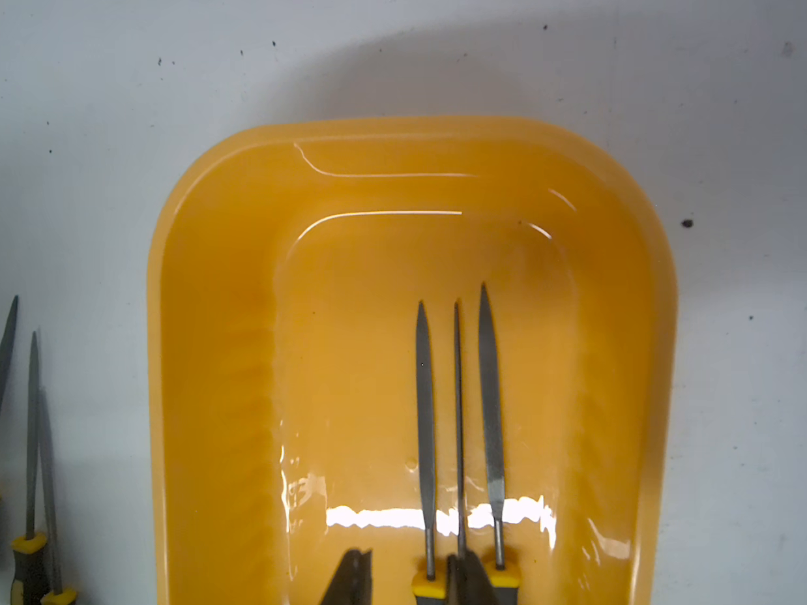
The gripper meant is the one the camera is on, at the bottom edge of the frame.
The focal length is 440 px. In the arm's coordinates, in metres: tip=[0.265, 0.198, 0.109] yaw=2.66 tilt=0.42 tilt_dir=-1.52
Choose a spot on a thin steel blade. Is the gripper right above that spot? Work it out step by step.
Thin steel blade: pixel (490, 377)
Spot straight below the gripper: (454, 421)
Offset right in the image ≈ 0.015 m
Offset up in the image ≈ 0.019 m
Image right, in the arm's axes = (cos(yaw), sin(yaw)) = (cos(2.66), sin(2.66)) = (-0.886, 0.463)
Image up, in the arm's axes = (-sin(yaw), cos(yaw)) = (-0.463, -0.886)
Move = offset right × image right + offset up × image up = 0.015 × (-0.886, 0.463) + 0.019 × (-0.463, -0.886) = (-0.022, -0.010) m
New position = tip + move = (0.265, 0.198) + (-0.022, -0.010) = (0.243, 0.188) m
Length of the move = √((-0.022)² + (-0.010)²) = 0.024 m
Lined up (within 0.02 m)? 0.024 ≥ 0.02, so no
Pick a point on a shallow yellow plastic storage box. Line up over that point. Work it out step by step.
Shallow yellow plastic storage box: pixel (321, 225)
Spot straight below the gripper: (454, 421)
Offset right in the image ≈ -0.063 m
Offset up in the image ≈ 0.082 m
Image right, in the arm's axes = (cos(yaw), sin(yaw)) = (cos(2.66), sin(2.66)) = (-0.886, 0.463)
Image up, in the arm's axes = (-sin(yaw), cos(yaw)) = (-0.463, -0.886)
Move = offset right × image right + offset up × image up = -0.063 × (-0.886, 0.463) + 0.082 × (-0.463, -0.886) = (0.018, -0.102) m
New position = tip + move = (0.265, 0.198) + (0.018, -0.102) = (0.283, 0.096) m
Length of the move = √(0.018² + (-0.102)²) = 0.104 m
Lined up already (within 0.02 m)? 0.104 ≥ 0.02, so no
